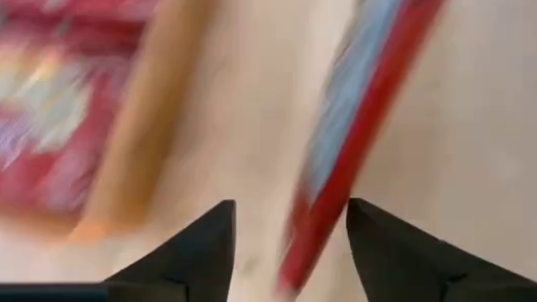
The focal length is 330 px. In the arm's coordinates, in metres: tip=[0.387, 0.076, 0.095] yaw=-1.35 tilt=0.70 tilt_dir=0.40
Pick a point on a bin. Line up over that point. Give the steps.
Bin: pixel (142, 127)
Going straight down, the gripper lands at: (304, 245)
Gap right in the image ≈ -0.090 m
Gap up in the image ≈ 0.065 m
Image right, in the arm's axes = (cos(yaw), sin(yaw)) = (cos(-1.35), sin(-1.35)) = (0.219, -0.976)
Image up, in the arm's axes = (-sin(yaw), cos(yaw)) = (0.976, 0.219)
Move = gap right × image right + gap up × image up = -0.090 × (0.219, -0.976) + 0.065 × (0.976, 0.219) = (0.044, 0.102) m
New position = tip + move = (0.387, 0.076) + (0.044, 0.102) = (0.431, 0.178) m
Distance to move = √(0.044² + 0.102²) = 0.111 m
Lined up before moving (within 0.02 m)? 0.111 ≥ 0.02, so no
